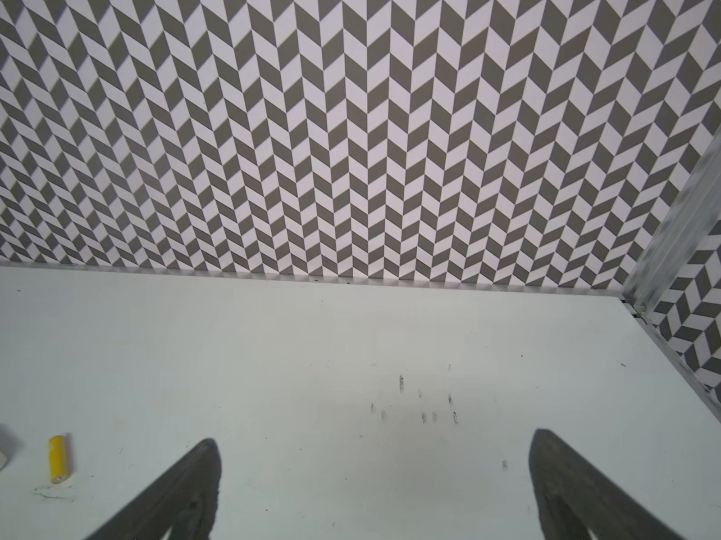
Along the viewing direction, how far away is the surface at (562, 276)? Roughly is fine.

45 centimetres.

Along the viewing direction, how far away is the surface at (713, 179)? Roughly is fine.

35 centimetres.

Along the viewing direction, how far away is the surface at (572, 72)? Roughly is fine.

33 centimetres.

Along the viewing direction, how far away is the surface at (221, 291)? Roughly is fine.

45 centimetres.

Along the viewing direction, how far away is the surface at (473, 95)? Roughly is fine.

35 centimetres.

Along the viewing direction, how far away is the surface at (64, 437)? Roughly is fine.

28 centimetres.

